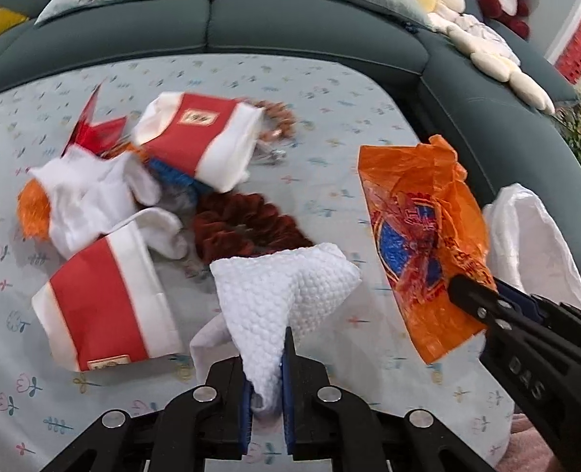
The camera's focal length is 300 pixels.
measured distance the surface at (x=460, y=207) to the surface at (x=312, y=28): 30.5 inches
the surface at (x=312, y=28) camera range: 27.5 inches
the surface at (x=201, y=293) depth: 8.0 inches
depth at the surface at (x=283, y=222): 8.5 inches
the surface at (x=36, y=357) depth (from camera): 5.7 inches
depth of the surface at (x=460, y=207): 7.0 inches
the surface at (x=88, y=276) camera depth: 5.9 inches
sensor-to-surface at (x=39, y=427) distance: 4.7 inches
